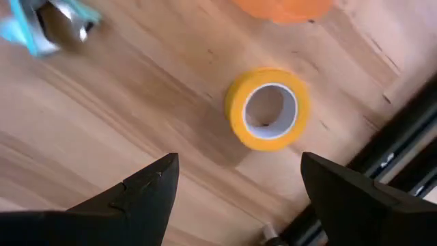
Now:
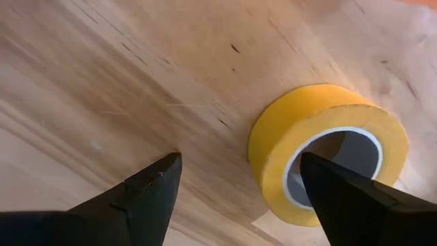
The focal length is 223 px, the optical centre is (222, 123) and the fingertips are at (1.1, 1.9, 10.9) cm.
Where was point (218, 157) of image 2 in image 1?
[208, 118]
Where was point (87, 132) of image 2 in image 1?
[130, 106]
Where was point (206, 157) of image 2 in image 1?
[201, 118]
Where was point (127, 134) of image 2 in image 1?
[155, 107]
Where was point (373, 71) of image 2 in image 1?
[289, 57]
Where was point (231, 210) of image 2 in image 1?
[220, 157]
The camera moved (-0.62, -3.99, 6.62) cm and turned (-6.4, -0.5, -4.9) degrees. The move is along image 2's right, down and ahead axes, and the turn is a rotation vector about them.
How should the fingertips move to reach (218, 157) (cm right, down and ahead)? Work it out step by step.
Same point in image 1: (208, 118)
Lens distortion: small
With the camera's turn undone = (208, 118) rotated by (6.4, 0.5, 4.9) degrees = (211, 92)
Disparity in y = 92 - 157 = -65 px
Pixels from centre = 92 - 123 = -31 px
Depth = (focal length × move down - pixels from centre × move ahead) / disparity = (223 × (-3.99) - (-31) × 6.62) / (-65) = (-889.77 - (-205.22)) / (-65) = -684.55 / (-65) = 10.5 cm
Right of the camera = (x - centre x) × depth / focal length = (218 - 222) × 10.5 / 223 = -0.2 cm
Down from the camera = (y - centre y) × depth / focal length = (157 - 123) × 10.5 / 223 = 1.6 cm
Offset = (right, down, depth) - fingertips = (-0.2, 1.6, 10.5) - (1.1, 1.9, 10.9) = (-1.3, -0.3, -0.4) cm
Would the fingertips close on that exact spot? yes
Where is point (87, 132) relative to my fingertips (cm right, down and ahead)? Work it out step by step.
Same point in image 1: (130, 106)
Lens distortion: small
With the camera's turn undone = (130, 106) rotated by (6.4, 0.5, 4.9) degrees = (134, 73)
Disparity in y = 73 - 132 = -59 px
Pixels from centre = 73 - 123 = -50 px
Depth = (focal length × move down - pixels from centre × move ahead) / disparity = (223 × (-3.99) - (-50) × 6.62) / (-59) = (-889.77 - (-331)) / (-59) = -558.77 / (-59) = 9.5 cm
Right of the camera = (x - centre x) × depth / focal length = (87 - 222) × 9.5 / 223 = -5.8 cm
Down from the camera = (y - centre y) × depth / focal length = (132 - 123) × 9.5 / 223 = 0.4 cm
Offset = (right, down, depth) - fingertips = (-5.8, 0.4, 9.5) - (1.1, 1.9, 10.9) = (-6.9, -1.5, -1.4) cm
Would the fingertips close on that exact spot? no
